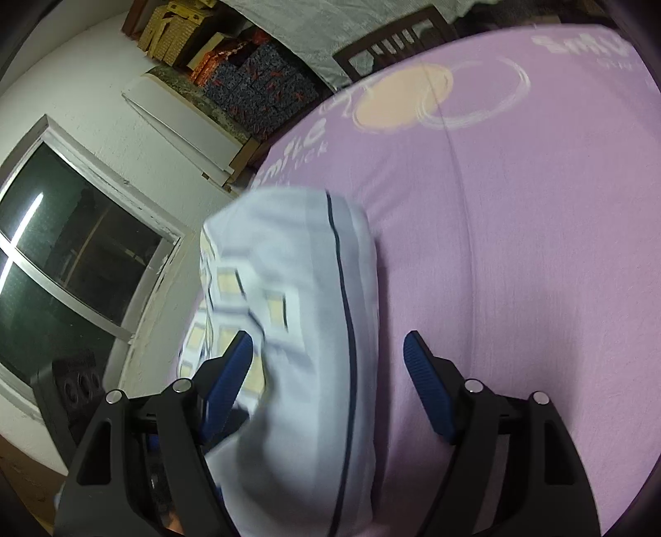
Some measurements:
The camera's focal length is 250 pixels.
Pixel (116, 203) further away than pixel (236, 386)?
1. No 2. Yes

2

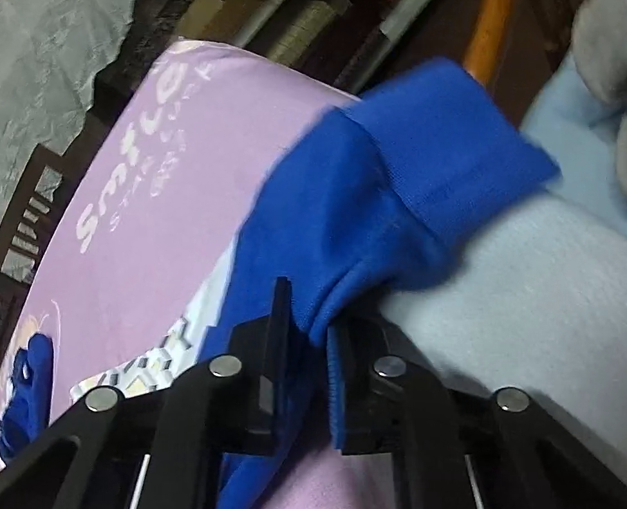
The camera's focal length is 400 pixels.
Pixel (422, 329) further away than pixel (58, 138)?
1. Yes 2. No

2

